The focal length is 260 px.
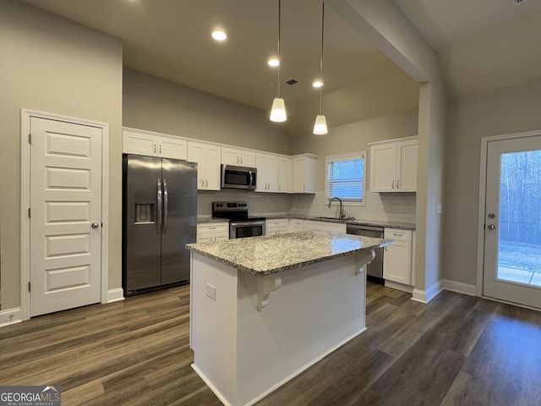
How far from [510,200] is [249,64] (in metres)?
4.00

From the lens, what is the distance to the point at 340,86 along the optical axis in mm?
4422

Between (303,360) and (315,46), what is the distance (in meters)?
3.45

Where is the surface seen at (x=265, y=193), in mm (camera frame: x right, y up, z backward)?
(-105, 220, -5848)

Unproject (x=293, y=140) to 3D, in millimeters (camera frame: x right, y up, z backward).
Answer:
(571, 1525, -6355)

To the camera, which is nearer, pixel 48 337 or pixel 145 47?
pixel 48 337

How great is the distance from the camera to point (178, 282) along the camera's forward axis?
3.86 metres

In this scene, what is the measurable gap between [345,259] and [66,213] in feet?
10.1

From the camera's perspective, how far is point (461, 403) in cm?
173

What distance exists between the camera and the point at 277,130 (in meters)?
6.08

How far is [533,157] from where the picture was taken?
326cm

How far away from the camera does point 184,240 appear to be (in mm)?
3877

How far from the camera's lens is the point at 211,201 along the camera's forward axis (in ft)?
16.3

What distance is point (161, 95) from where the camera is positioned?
14.1ft

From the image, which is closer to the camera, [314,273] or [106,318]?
[314,273]

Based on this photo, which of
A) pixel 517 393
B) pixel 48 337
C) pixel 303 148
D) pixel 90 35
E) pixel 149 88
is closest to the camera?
pixel 517 393

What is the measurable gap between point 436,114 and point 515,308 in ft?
8.83

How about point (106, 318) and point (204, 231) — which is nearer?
point (106, 318)

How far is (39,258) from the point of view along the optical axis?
2.79 meters

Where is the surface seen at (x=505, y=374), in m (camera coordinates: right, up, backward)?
(1.84, -1.34, -2.02)

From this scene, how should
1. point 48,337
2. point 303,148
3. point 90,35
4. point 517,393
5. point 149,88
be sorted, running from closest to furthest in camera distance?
point 517,393, point 48,337, point 90,35, point 149,88, point 303,148

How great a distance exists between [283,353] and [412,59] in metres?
3.21

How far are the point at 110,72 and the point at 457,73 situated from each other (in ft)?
14.8
